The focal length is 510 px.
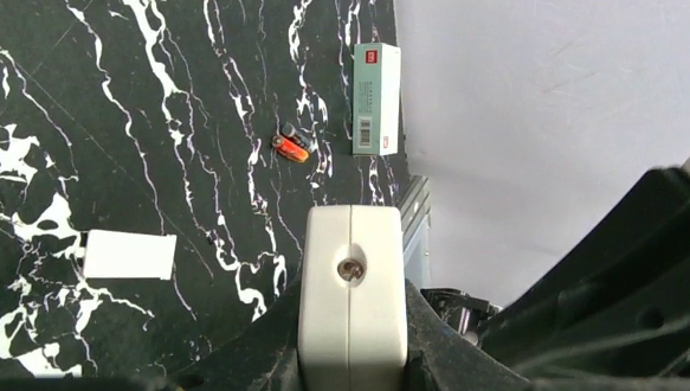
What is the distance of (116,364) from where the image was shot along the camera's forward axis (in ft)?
0.910

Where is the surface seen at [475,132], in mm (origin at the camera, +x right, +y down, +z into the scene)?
(187, -90, 733)

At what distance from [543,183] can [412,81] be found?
0.238 meters

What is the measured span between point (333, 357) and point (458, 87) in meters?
0.666

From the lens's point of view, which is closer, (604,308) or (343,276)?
(343,276)

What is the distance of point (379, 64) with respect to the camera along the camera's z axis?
520 millimetres

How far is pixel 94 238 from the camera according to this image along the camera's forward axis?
258mm

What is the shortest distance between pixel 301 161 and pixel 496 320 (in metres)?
0.256

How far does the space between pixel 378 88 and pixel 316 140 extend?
99mm

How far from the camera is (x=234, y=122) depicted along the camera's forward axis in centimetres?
35.8

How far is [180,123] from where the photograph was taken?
0.309 m

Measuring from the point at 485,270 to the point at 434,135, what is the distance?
0.249m

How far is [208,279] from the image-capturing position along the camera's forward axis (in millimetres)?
345

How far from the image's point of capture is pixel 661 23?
572mm

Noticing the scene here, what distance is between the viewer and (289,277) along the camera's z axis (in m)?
0.443

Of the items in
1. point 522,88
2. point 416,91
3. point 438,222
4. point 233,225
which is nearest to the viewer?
point 233,225

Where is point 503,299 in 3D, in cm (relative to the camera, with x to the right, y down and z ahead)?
(27.0, 17.6, 85.2)

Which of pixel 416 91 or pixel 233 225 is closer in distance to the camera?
pixel 233 225

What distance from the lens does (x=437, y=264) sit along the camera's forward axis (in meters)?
0.879

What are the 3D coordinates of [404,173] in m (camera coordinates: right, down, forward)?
(0.083, -0.030, 0.715)

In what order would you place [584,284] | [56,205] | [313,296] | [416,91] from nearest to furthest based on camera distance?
1. [313,296]
2. [584,284]
3. [56,205]
4. [416,91]

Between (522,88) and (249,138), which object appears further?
(522,88)

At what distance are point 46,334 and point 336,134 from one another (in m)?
0.325
